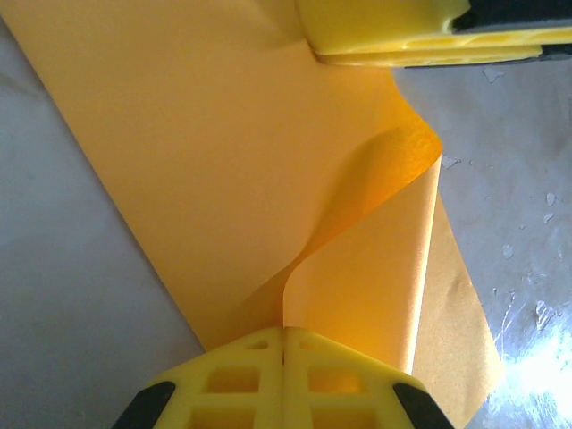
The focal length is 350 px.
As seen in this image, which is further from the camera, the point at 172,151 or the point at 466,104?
the point at 466,104

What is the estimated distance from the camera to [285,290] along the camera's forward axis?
0.10 m

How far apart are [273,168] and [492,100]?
0.12 m

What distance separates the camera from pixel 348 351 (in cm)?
7.7

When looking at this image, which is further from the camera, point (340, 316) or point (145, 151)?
point (340, 316)

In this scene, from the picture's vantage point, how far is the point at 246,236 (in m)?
0.09

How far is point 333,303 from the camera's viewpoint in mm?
103

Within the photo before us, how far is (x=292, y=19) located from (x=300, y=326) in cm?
8.8

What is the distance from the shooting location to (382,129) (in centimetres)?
11.8

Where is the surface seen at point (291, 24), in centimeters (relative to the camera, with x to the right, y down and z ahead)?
(0.3, -5.6, 10.1)

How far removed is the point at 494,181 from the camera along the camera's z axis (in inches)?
5.94

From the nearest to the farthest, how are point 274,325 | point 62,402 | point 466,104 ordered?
point 62,402 < point 274,325 < point 466,104

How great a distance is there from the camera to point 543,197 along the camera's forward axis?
0.17m

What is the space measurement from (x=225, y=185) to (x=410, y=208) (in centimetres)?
6.7

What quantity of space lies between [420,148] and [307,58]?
0.05 m

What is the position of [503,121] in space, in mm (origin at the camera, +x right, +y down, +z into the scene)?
(100, -43, 156)

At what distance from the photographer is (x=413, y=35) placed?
0.223ft

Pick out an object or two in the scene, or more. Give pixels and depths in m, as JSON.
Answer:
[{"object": "sheet", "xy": [224, 161], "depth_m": 0.090}]
